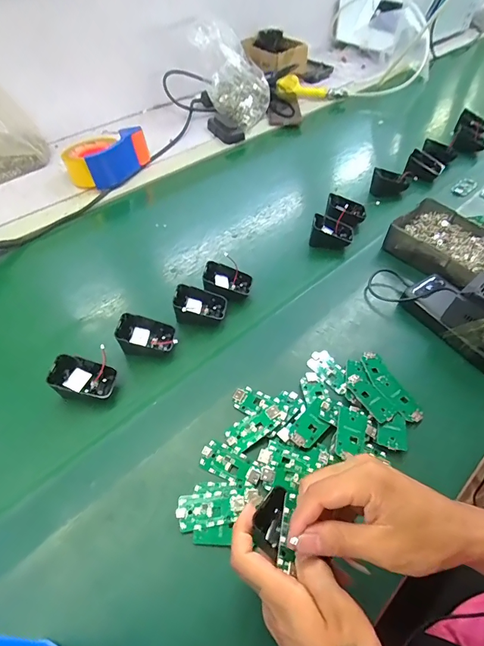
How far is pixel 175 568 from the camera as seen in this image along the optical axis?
32.6 cm

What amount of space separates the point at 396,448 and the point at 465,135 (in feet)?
2.60

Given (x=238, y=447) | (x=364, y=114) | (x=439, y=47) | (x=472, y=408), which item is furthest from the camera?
(x=439, y=47)

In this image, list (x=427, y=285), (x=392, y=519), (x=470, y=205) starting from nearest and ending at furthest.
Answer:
(x=392, y=519) < (x=427, y=285) < (x=470, y=205)

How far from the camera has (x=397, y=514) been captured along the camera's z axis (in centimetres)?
24.2

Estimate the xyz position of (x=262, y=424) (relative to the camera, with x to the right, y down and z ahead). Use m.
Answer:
(0.023, 0.112, 0.403)

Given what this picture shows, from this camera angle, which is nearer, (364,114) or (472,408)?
(472,408)

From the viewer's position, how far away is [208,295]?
0.52 metres

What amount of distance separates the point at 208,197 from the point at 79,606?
0.81 m

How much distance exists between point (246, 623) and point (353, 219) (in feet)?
1.94

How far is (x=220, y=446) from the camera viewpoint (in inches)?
15.40

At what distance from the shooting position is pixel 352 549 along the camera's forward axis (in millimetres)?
243

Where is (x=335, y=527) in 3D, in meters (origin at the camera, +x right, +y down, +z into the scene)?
(0.066, 0.143, 0.252)

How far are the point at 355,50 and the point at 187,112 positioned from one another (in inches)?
28.04

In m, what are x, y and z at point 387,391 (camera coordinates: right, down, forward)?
(0.173, 0.083, 0.441)

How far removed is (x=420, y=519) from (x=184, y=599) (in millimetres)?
216

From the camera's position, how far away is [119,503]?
35.7 centimetres

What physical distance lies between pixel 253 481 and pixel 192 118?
868 mm

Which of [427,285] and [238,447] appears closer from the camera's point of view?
[238,447]

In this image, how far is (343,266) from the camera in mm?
596

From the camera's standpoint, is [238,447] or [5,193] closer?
[238,447]

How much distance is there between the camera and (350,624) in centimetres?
22.4

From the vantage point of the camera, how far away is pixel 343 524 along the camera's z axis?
10.00 inches
